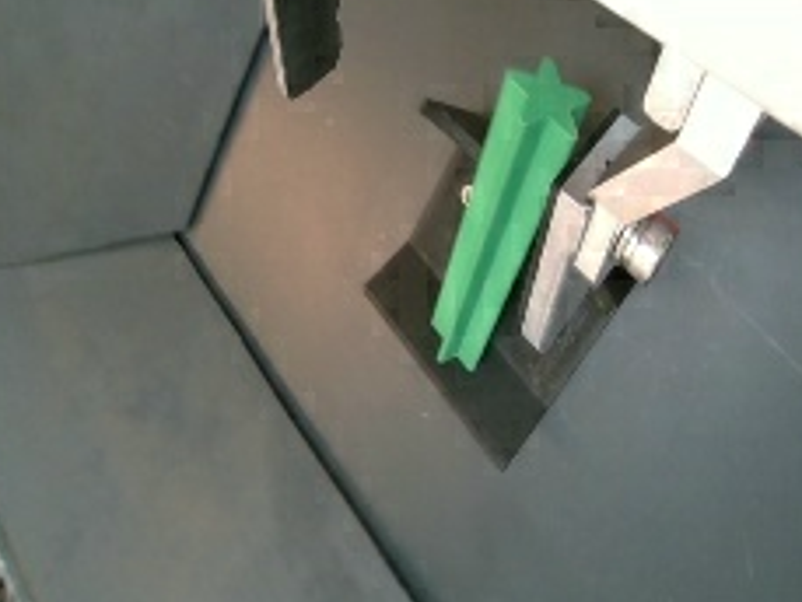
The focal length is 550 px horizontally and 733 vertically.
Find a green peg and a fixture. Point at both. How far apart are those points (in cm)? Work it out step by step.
Green peg: pixel (502, 218), depth: about 25.0 cm
Fixture: pixel (478, 376), depth: about 33.3 cm
Difference in the image plane: about 6.5 cm
Depth difference = 33.3 - 25.0 = 8.3 cm
Total distance = sqrt(difference in the image plane^2 + depth difference^2) = sqrt(6.5^2 + 8.3^2) = 10.5 cm
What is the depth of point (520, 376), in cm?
33.5
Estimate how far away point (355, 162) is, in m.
0.388
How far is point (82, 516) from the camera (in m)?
0.400
